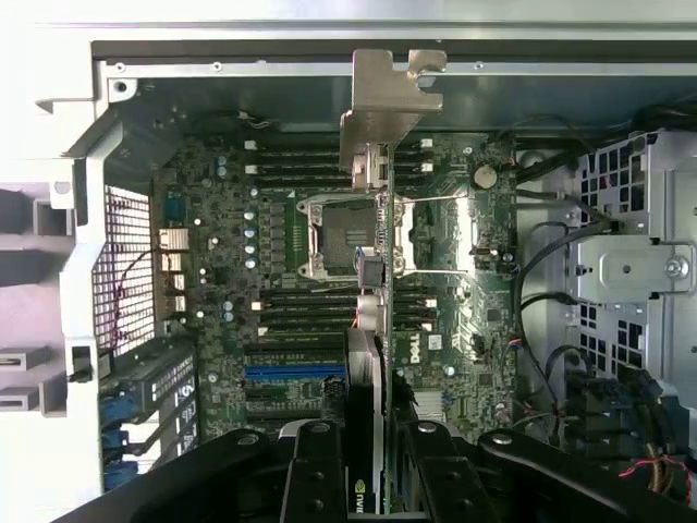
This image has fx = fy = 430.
In this image, the depth of the CPU socket seen at x=339, y=234 is roughly 373 mm.
The distance between the lens and the surface at x=237, y=53 is 221 mm.
From the viewpoint of this photo, the surface at x=364, y=243 is 375 mm away.
The distance between the lens and the surface at x=489, y=146 is 376 mm.
From the lens, the surface at x=680, y=420 is about 302 mm away.
The surface at x=670, y=405 is at a depth of 297 mm.
